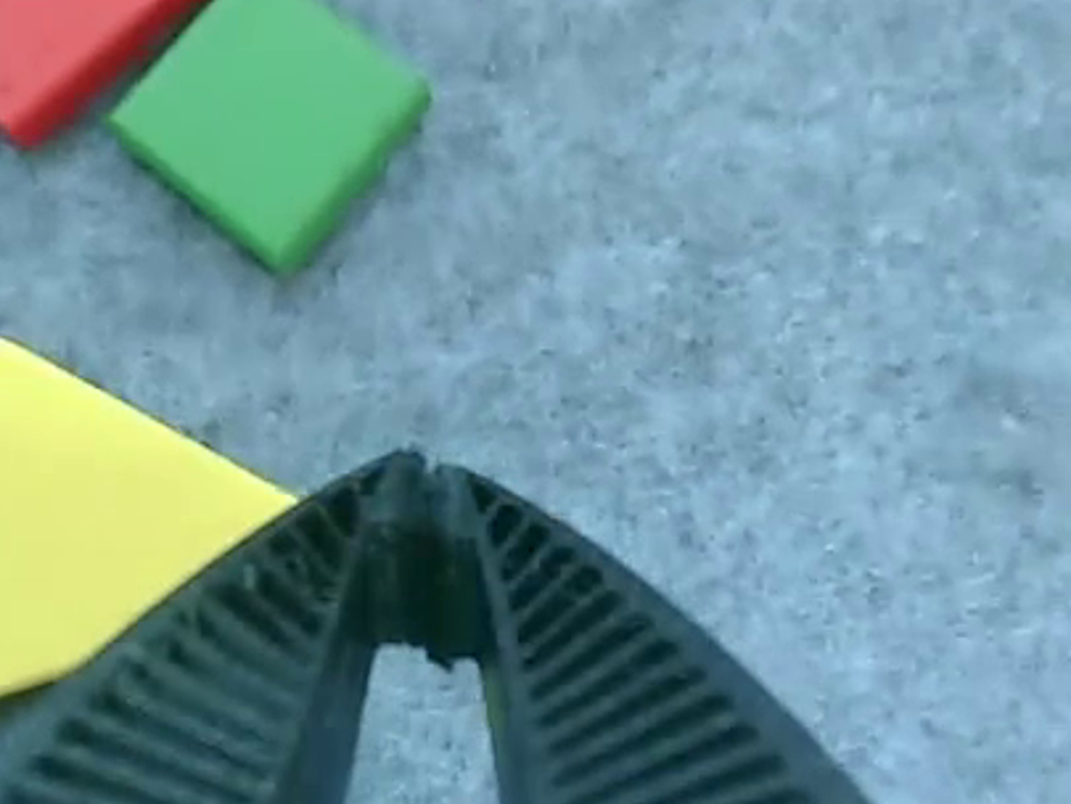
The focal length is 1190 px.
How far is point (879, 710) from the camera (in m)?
0.164
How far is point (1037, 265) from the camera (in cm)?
17.8
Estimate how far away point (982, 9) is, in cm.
18.7
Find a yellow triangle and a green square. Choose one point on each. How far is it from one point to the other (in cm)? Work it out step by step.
Yellow triangle: pixel (48, 511), depth ≈ 16.8 cm
Green square: pixel (273, 109), depth ≈ 17.8 cm
Gap in the image plane ≈ 6.5 cm
Depth gap = 17.8 - 16.8 = 1.0 cm
Distance = √(gap in the image plane² + depth gap²) = √(6.5² + 1.0²) = 6.6 cm
